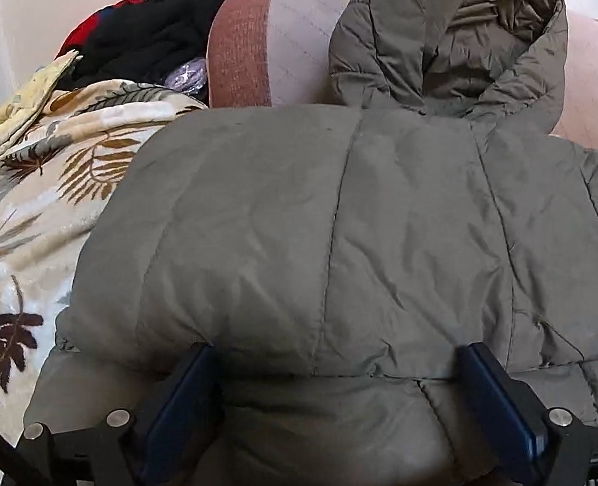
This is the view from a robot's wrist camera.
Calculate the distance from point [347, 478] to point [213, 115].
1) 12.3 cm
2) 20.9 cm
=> 2
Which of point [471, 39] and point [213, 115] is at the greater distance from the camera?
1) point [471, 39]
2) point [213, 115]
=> 1
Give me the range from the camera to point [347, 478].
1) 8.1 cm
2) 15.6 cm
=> 1
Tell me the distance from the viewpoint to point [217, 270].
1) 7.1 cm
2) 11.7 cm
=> 2
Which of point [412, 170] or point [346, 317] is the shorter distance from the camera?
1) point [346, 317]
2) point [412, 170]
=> 1
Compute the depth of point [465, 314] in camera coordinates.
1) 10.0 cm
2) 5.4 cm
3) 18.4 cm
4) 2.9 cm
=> 1
